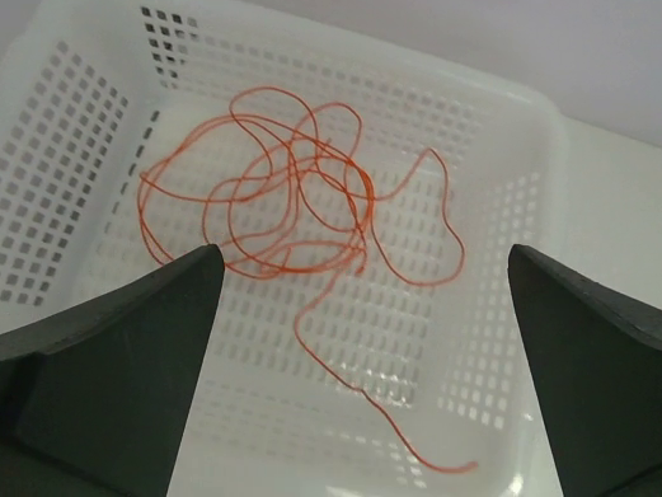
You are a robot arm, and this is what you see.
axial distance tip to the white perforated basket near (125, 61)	9.5 inches.
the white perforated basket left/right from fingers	Left: 6.7 inches.
